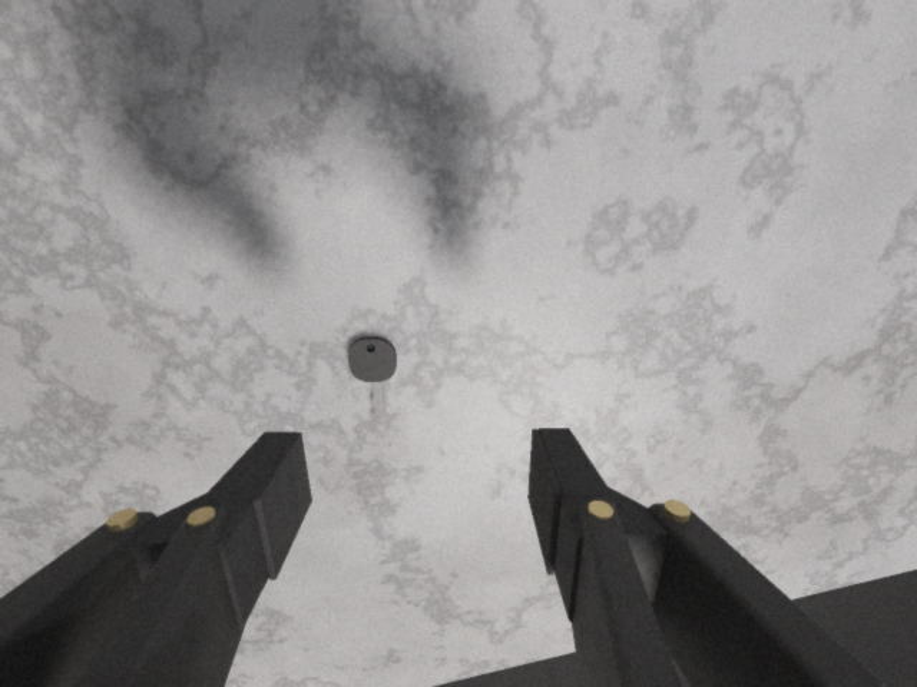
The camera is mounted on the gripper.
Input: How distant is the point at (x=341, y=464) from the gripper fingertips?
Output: approximately 110 mm
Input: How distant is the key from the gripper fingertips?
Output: approximately 77 mm
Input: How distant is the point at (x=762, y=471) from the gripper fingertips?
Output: approximately 212 mm
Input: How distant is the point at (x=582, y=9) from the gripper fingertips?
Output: approximately 159 mm
